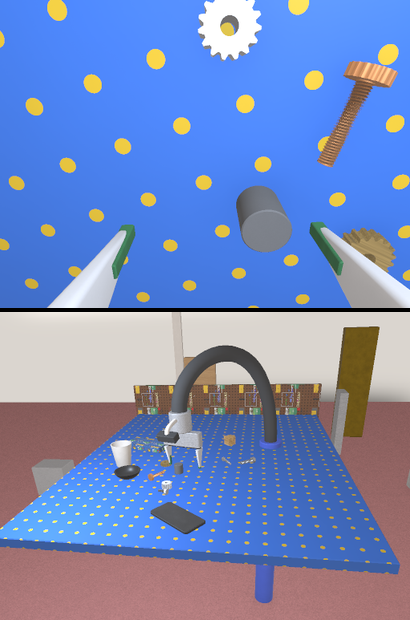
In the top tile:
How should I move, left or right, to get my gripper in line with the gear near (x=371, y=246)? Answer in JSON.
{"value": "right"}
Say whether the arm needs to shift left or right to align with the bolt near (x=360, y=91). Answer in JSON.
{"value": "right"}
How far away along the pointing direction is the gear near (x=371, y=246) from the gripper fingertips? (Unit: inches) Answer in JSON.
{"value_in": 0.6}
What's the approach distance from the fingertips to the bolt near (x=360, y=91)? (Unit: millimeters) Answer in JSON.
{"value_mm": 12}
